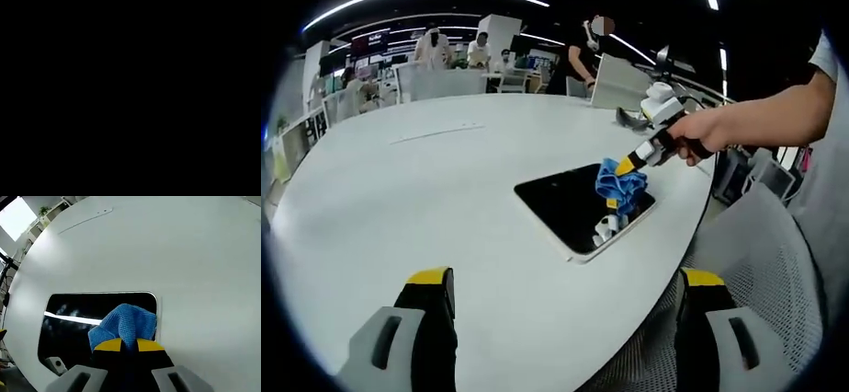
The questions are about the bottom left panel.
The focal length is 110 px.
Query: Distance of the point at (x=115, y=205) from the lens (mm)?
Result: Maybe 348 millimeters.
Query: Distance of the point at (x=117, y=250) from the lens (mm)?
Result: Maybe 215 millimeters.
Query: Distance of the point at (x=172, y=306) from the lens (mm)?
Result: Maybe 142 millimeters.
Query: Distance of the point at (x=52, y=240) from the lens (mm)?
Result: Maybe 386 millimeters.
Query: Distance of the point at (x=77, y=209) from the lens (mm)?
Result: Maybe 517 millimeters.
